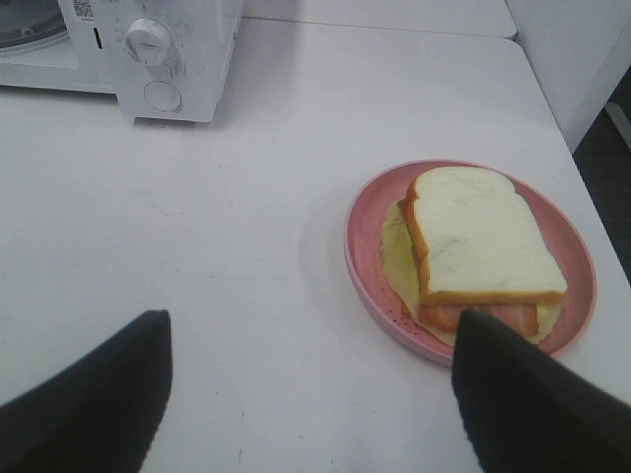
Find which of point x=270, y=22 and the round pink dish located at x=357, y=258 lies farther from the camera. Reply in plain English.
Point x=270, y=22, by depth.
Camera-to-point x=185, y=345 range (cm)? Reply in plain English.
Estimated at 37.6 centimeters.
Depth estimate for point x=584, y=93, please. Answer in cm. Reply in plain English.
Depth: 53.9 centimeters.
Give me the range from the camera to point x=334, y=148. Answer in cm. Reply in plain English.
Looks like 53.0 centimeters.
